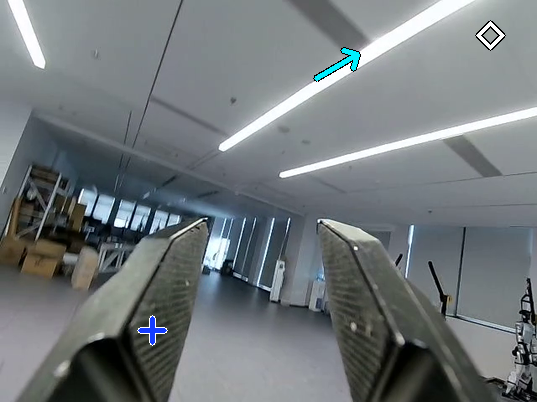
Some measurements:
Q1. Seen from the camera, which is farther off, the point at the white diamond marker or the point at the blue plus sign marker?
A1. The point at the white diamond marker.

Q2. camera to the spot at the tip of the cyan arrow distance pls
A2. 146.5 centimetres.

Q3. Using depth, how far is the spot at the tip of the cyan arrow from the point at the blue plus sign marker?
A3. 178.0 centimetres.

